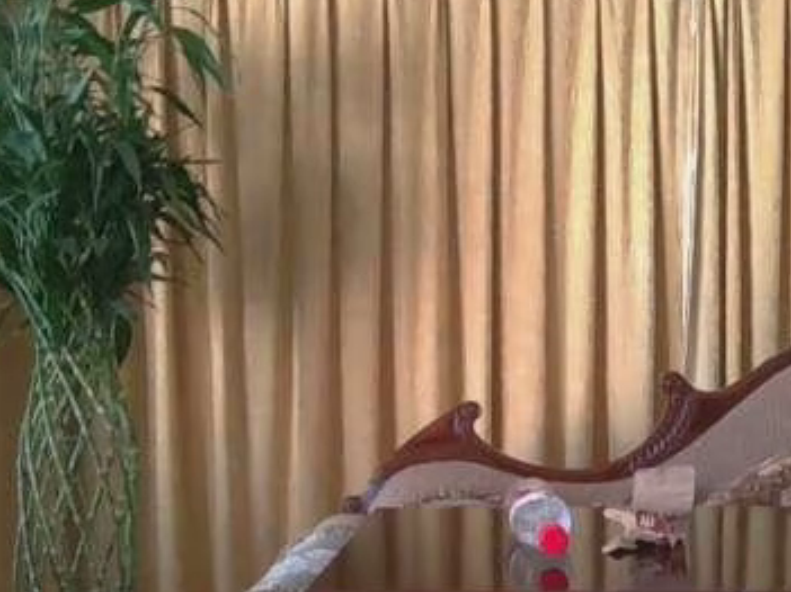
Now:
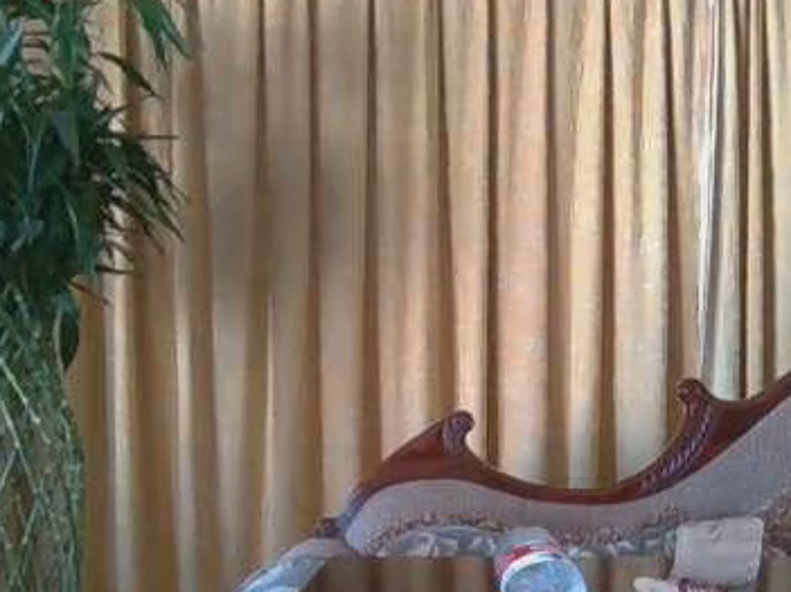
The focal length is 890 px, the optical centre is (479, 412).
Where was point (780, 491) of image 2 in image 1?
[749, 470]
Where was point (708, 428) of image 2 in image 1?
[687, 415]
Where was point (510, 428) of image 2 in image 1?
[513, 417]
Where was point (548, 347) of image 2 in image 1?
[547, 344]
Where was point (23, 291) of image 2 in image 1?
[87, 297]
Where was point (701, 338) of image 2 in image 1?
[685, 336]
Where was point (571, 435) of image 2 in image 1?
[567, 422]
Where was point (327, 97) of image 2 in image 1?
[347, 120]
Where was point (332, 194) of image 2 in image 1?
[351, 207]
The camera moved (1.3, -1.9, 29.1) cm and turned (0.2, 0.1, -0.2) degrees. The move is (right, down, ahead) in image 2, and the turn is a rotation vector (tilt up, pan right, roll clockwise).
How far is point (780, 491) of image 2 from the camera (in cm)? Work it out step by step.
Same point in image 1: (749, 470)
Lens distortion: small
Corrected for the turn = (749, 470) rotated by (-0.2, -0.1, 0.2) degrees = (747, 474)
Disparity in x = 747 − 780 = -33 px
Pixels from centre = 747 − 479 = 268 px
Depth = (focal length × move right − pixels from centre × move ahead) / disparity = (890 × 1.3 − 268 × 29.1) / (-33) = (1157 − 7798.8) / (-33) = -6641.8 / (-33) = 201.3 cm
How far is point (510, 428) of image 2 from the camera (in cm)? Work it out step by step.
Same point in image 1: (513, 417)
Lens distortion: small
Corrected for the turn = (513, 417) rotated by (-0.2, -0.1, 0.2) degrees = (511, 420)
Disparity in y = 420 − 428 = -8 px, too small to triangulate
Estimated depth ≈ 266.7 cm
